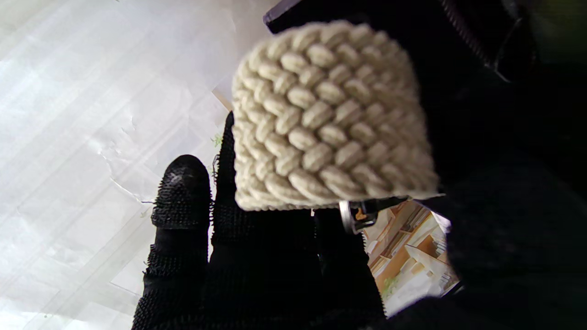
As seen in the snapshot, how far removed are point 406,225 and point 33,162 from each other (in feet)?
3.245

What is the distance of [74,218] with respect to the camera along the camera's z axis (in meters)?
0.376

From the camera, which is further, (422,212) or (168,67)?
(422,212)

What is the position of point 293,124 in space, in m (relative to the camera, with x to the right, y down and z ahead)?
(0.002, -0.011, 0.061)

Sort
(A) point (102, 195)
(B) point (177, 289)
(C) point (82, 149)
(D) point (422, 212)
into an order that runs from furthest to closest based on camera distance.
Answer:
1. (D) point (422, 212)
2. (A) point (102, 195)
3. (C) point (82, 149)
4. (B) point (177, 289)

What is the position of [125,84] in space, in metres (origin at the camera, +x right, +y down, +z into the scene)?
(-0.234, -0.120, 0.359)

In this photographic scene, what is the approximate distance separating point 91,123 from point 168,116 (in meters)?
0.102

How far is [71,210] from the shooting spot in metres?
0.371

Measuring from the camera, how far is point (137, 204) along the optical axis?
16.12 inches

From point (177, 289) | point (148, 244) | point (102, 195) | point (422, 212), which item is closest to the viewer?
point (177, 289)

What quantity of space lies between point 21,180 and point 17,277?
154 mm

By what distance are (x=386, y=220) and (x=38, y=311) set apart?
0.840 metres

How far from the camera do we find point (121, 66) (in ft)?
1.155

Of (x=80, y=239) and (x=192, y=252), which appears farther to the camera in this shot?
(x=80, y=239)

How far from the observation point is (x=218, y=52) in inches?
15.96

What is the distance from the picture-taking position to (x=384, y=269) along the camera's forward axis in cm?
95.6

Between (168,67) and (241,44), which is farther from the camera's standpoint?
(241,44)

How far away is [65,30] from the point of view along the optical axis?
1.038 ft

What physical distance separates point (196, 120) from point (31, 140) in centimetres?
21.4

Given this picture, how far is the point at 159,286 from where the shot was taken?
0.098 metres

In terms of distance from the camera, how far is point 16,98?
31.1 cm

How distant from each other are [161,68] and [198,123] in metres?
0.096

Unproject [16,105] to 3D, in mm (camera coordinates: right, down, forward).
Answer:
(-346, -80, 313)
